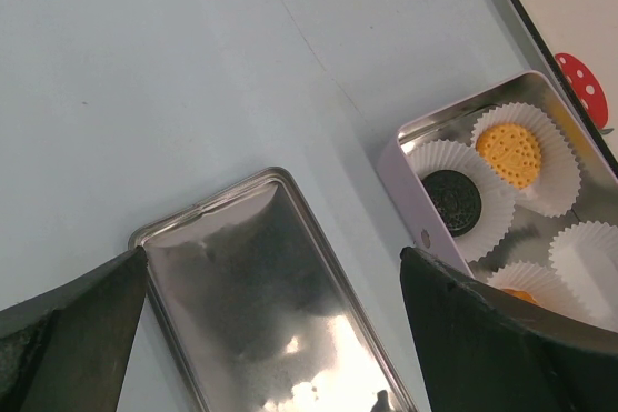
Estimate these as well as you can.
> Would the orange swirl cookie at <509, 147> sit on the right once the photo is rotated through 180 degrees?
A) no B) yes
A
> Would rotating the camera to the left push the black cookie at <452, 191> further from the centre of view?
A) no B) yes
B
